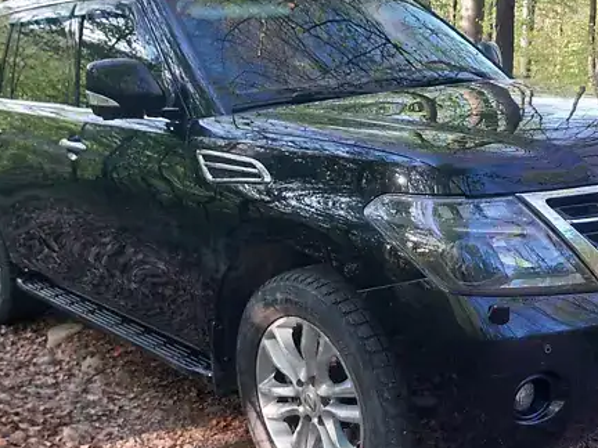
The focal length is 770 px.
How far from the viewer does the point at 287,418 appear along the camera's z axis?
2.84 metres

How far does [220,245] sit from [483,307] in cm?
115

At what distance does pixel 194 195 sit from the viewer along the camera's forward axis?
9.83 feet

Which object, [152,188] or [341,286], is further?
[152,188]

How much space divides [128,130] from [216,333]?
100 cm

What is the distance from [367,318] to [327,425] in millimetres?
490

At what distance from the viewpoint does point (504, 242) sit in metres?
2.15

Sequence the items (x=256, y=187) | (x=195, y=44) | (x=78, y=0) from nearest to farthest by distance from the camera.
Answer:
(x=256, y=187)
(x=195, y=44)
(x=78, y=0)

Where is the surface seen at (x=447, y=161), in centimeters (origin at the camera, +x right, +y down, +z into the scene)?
(44, -19, 222)

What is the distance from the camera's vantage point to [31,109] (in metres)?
4.23

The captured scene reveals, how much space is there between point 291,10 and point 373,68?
488 millimetres

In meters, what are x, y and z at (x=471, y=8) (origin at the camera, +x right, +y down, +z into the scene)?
(2.35, -2.93, 10.23)

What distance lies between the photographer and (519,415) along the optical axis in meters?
2.23

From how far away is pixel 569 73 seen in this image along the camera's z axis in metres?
24.7

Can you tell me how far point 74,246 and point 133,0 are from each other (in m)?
1.29

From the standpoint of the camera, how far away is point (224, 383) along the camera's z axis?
10.1ft

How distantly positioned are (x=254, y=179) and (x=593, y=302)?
122cm

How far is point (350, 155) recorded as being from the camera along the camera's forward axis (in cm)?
243

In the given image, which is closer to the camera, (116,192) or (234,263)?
(234,263)

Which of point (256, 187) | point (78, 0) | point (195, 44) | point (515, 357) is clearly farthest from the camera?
point (78, 0)

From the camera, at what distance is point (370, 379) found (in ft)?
7.67

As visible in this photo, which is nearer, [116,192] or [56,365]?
[116,192]

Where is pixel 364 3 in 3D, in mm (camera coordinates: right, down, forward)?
(333, -1112, 3820)
